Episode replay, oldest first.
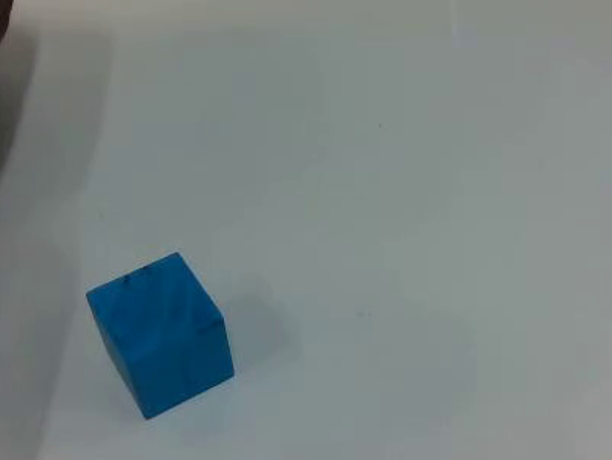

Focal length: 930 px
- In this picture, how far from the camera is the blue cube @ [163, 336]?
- Close to 42.3 cm.
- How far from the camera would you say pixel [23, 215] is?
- The camera is 55.0 cm from pixel [23, 215].
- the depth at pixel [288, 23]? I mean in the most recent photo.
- Maybe 66.5 cm.
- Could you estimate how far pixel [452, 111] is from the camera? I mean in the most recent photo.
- Roughly 59.3 cm.
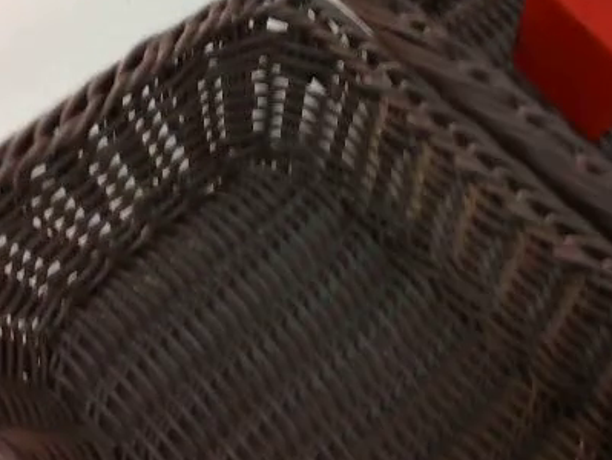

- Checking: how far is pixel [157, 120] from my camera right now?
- I'd estimate 34.4 cm.
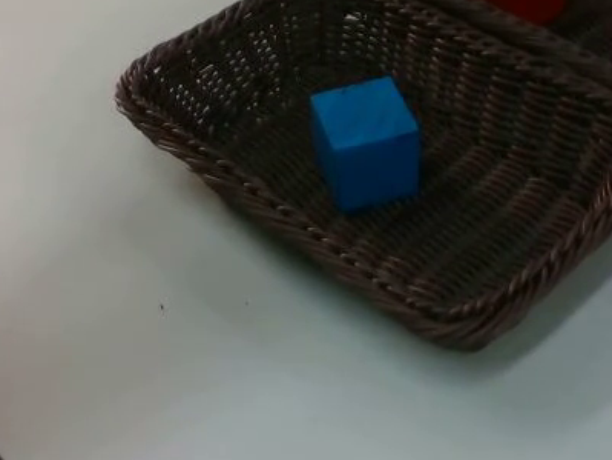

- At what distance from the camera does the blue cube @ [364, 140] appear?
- Approximately 51.1 cm.
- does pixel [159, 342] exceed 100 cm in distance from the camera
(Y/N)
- N
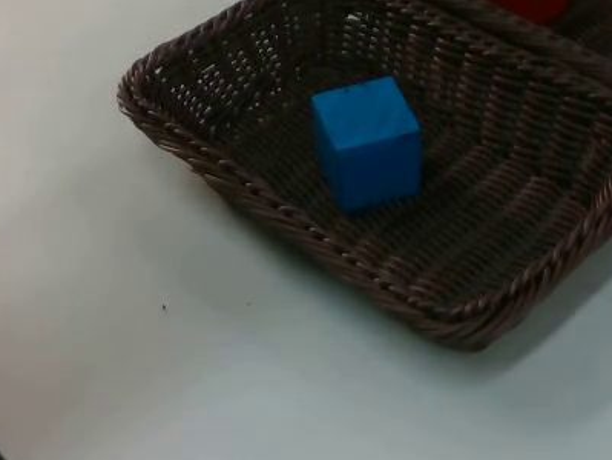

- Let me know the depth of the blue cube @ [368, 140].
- It's 51.2 cm away.
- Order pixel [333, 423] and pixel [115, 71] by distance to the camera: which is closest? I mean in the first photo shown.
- Pretty sure it's pixel [333, 423].
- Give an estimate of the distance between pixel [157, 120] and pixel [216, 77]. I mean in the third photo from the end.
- It's about 2.8 cm.
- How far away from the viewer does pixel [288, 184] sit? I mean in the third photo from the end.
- It's 36.8 cm away.
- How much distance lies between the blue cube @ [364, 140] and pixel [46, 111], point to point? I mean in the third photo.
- About 25.7 cm.
